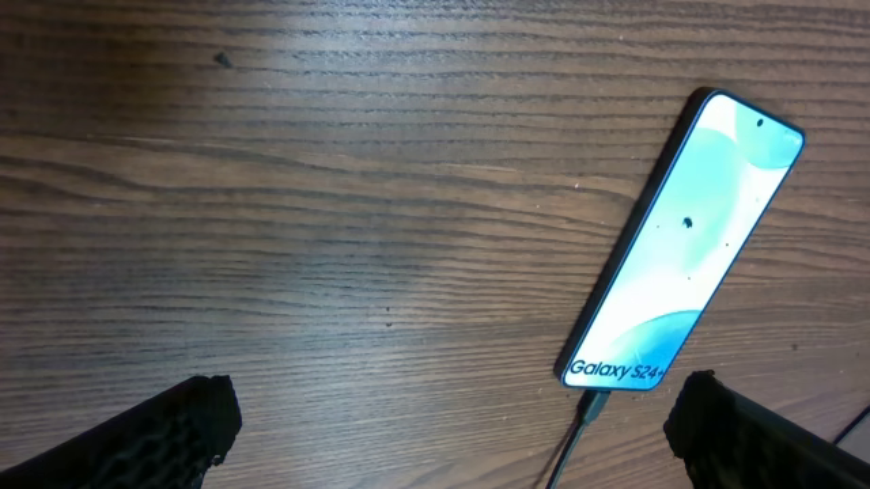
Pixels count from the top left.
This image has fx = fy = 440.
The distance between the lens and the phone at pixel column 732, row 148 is 19.7 cm.
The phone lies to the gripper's right.
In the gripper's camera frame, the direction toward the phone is up.
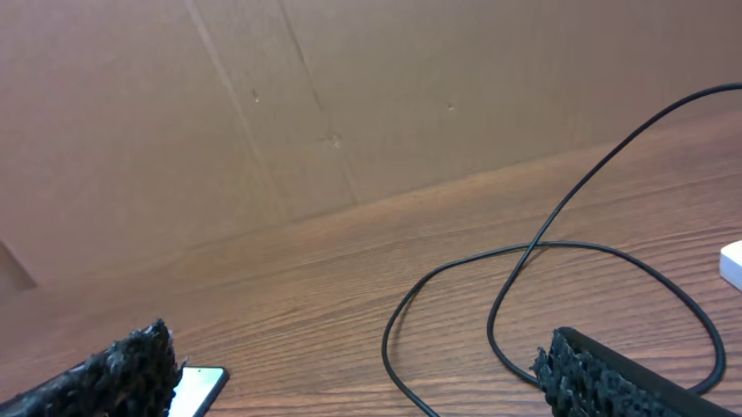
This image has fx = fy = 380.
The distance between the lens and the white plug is 27.5 cm.
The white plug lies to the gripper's right.
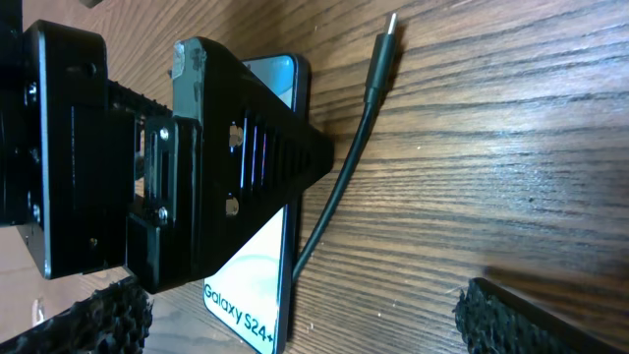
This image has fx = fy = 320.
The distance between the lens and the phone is 17.7 cm.
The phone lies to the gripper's left.
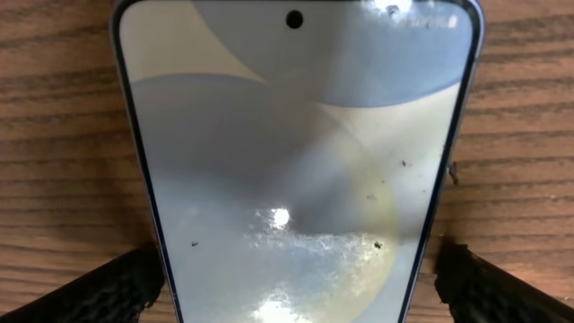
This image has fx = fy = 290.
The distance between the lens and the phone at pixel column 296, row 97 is 6.6 cm.
